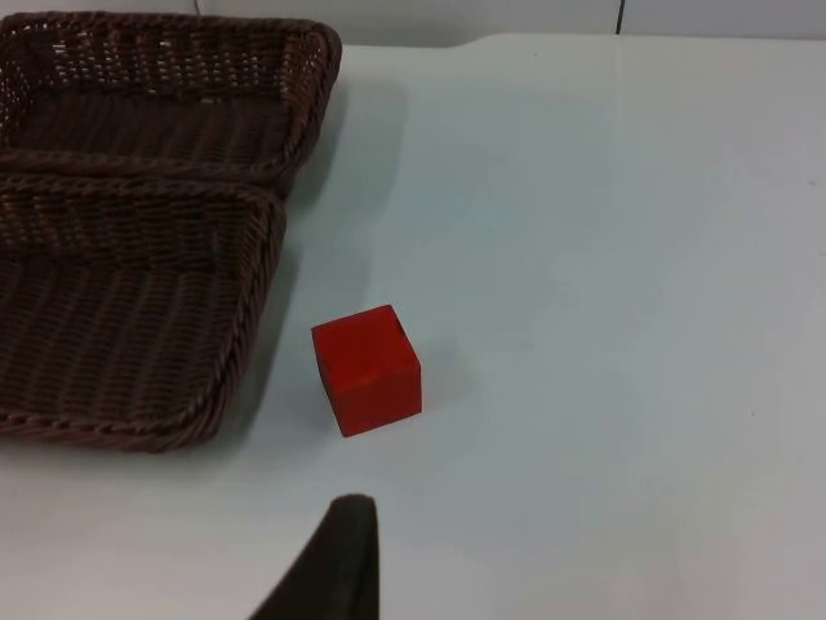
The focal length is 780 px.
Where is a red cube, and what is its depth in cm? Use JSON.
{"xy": [368, 362], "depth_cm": 43.1}
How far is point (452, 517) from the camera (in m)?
0.42
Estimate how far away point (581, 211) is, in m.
0.57
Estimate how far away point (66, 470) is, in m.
0.45
